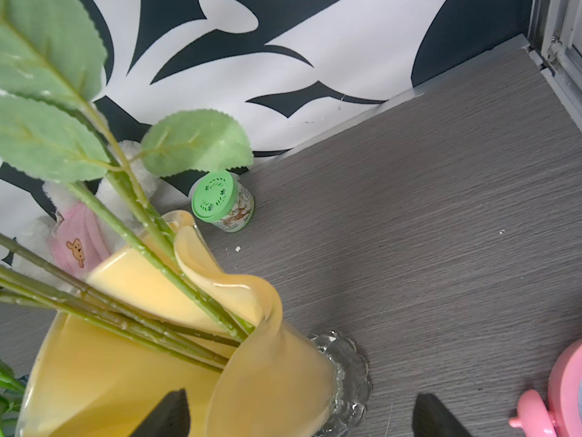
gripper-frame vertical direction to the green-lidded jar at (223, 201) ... down
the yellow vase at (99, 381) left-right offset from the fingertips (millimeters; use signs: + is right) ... -116
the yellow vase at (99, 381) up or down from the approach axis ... down
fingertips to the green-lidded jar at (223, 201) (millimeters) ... 342
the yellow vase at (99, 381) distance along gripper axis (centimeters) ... 5.6
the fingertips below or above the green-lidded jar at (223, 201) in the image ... below
